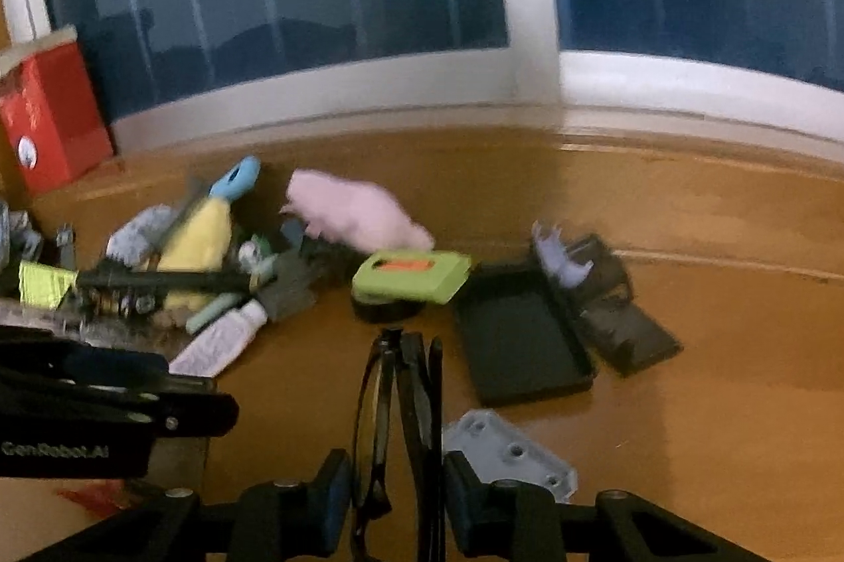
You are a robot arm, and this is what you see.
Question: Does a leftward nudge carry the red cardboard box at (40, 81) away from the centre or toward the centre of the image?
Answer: away from the centre

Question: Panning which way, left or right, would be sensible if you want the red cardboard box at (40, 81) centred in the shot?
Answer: left

